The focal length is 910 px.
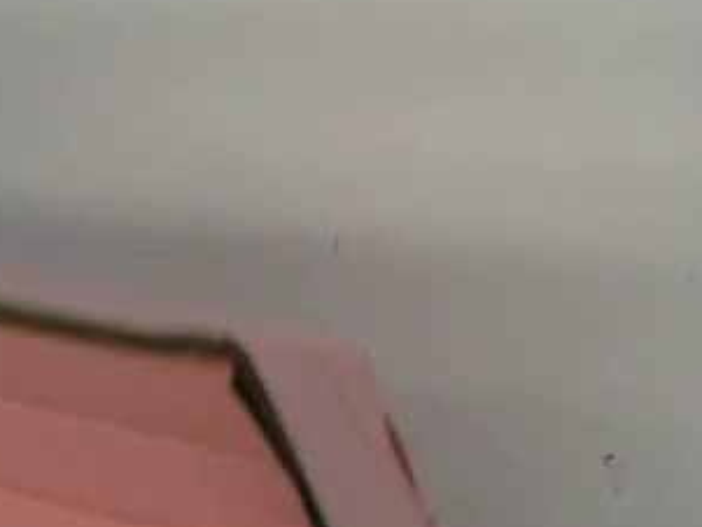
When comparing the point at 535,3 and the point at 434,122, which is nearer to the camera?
the point at 434,122

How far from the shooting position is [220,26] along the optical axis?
0.319m

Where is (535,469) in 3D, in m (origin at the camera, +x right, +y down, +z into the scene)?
(0.043, 0.048, 0.212)

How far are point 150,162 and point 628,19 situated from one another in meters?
0.168

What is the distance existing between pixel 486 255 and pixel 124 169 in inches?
4.43

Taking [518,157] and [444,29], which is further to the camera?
[444,29]

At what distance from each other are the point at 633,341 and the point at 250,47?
16.2cm

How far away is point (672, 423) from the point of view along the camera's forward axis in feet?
0.713

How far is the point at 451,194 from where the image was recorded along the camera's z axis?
266 millimetres

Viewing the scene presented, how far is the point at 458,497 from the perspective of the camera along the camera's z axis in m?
0.209

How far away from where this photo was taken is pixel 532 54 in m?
0.302

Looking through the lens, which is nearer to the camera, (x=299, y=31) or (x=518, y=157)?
(x=518, y=157)

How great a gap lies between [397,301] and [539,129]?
79 mm

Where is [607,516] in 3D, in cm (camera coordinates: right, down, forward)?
(5.8, 5.7, 20.4)

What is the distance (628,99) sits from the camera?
287 mm

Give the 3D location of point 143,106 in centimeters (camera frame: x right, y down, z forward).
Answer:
(-6.7, -5.1, 29.6)

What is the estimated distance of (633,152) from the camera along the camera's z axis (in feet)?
0.894

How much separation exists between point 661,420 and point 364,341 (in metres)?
0.076

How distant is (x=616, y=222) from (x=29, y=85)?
194 millimetres

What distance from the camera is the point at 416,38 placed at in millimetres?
310

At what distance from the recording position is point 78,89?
0.302 metres
